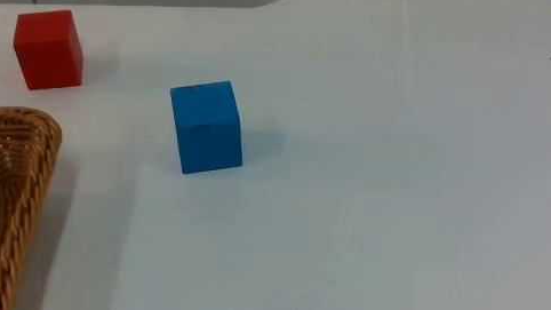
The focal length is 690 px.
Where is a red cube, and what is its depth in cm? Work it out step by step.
Location: (46, 48)
Edges: (44, 11), (51, 89)
Apparent size = sqrt((51 - 44)^2 + (89 - 11)^2) = 78 px
True size: about 6.8 cm
Depth = focal length * true size / apparent size = 690 * 6.8 / 78 = 60.2 cm
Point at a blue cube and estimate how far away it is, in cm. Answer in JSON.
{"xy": [206, 126], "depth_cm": 52.5}
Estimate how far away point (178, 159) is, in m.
0.578
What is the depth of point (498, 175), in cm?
55.4
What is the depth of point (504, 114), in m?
0.602
